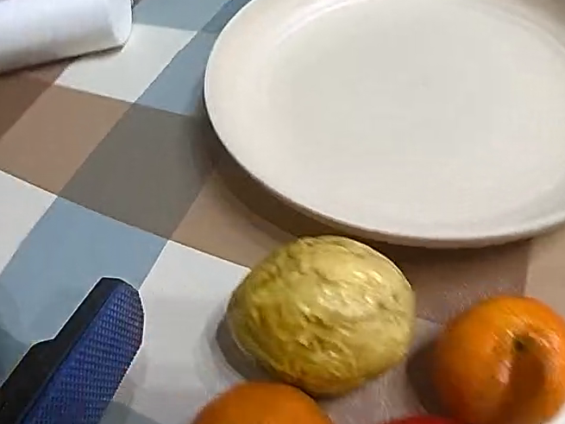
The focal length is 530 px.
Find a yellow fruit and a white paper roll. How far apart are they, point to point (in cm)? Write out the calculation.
Yellow fruit: pixel (325, 314), depth ≈ 12.8 cm
White paper roll: pixel (72, 18), depth ≈ 26.6 cm
Offset across the image ≈ 19.2 cm
Depth offset = 26.6 − 12.8 = 13.8 cm
Distance = √(offset across the image² + depth offset²) = √(19.2² + 13.8²) = 23.6 cm
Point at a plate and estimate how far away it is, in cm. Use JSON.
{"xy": [407, 96], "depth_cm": 24.3}
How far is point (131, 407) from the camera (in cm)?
14.6
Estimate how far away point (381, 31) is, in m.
0.278
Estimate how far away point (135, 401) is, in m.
0.148
